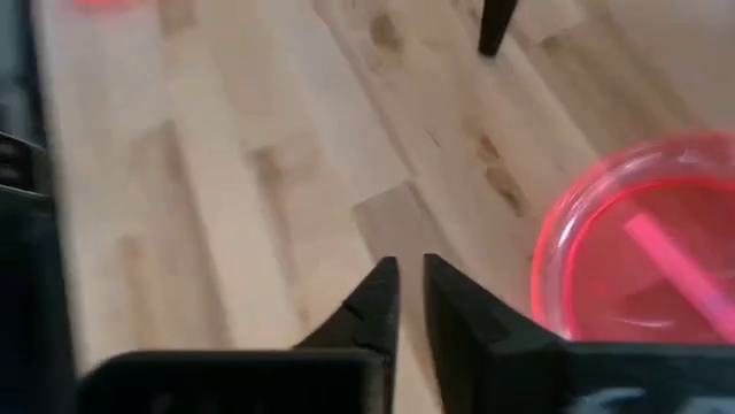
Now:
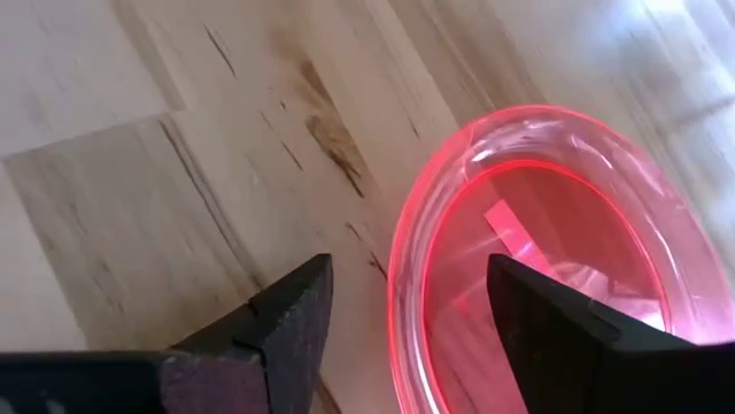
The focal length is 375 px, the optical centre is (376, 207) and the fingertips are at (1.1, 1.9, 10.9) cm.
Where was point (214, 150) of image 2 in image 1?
[434, 196]
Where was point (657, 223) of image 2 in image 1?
out of view
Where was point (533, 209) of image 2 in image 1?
[678, 220]
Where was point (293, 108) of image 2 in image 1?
[476, 166]
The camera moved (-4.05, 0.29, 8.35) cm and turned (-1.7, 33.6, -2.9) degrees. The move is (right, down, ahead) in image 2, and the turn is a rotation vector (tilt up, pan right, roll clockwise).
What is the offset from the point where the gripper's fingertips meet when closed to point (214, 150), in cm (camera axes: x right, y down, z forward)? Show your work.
In image 1: (434, 196)
Lens distortion: small, but the shift is too small to rely on once the turn is undone
Depth ≈ 10.9 cm
Right of the camera = (x − centre x) × depth / focal length = (214 − 376) × 10.9 / 375 = -4.7 cm
Down from the camera = (y − centre y) × depth / focal length = (150 − 207) × 10.9 / 375 = -1.7 cm
Offset = (right, down, depth) − fingertips = (-4.7, -1.7, 10.9) − (1.1, 1.9, 10.9) = (-5.8, -3.6, 0.0) cm
Between the fingers? no
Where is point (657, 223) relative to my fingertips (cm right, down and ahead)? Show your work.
In image 1: out of view, so can't triangulate
Depth ≈ 16.6 cm
Right of the camera ≈ 12.6 cm
Down from the camera ≈ 0.7 cm
Offset = (right, down, depth) − fingertips = (12.6, 0.7, 16.6) − (1.1, 1.9, 10.9) = (11.5, -1.2, 5.7) cm
Between the fingers? no
